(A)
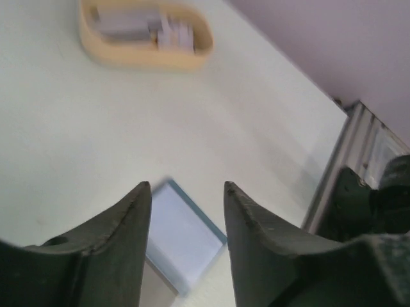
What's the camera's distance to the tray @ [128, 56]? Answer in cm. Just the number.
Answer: 35.7
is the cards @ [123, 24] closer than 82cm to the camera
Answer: yes
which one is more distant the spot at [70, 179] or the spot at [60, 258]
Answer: spot at [70, 179]
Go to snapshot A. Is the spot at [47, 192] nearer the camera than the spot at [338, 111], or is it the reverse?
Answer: spot at [47, 192]
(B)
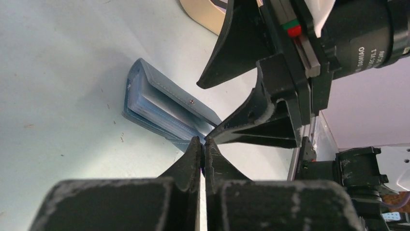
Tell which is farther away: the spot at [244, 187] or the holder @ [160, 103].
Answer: holder @ [160, 103]
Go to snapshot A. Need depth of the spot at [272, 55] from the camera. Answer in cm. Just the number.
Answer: 55.2
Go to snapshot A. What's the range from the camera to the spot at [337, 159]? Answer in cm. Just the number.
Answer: 49.4
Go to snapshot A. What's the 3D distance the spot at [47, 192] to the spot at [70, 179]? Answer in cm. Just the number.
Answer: 2.5
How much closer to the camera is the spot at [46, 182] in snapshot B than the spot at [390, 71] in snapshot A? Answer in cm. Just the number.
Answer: 42.1
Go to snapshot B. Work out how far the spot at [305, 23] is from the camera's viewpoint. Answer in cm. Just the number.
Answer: 9.5
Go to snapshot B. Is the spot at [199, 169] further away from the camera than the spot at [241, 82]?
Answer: no
